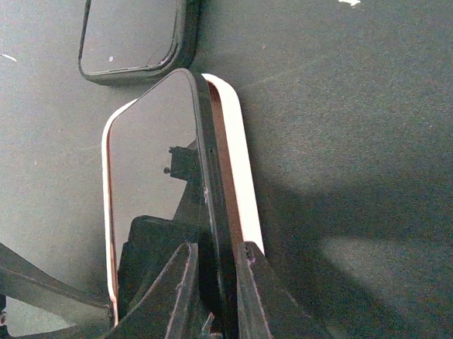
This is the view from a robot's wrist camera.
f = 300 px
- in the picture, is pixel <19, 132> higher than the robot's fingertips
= yes
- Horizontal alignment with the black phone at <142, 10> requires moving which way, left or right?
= left
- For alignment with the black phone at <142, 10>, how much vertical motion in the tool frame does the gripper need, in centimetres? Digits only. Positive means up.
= +7.1
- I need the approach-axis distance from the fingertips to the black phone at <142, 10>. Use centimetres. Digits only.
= 8.8
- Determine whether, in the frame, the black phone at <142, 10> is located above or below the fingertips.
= above
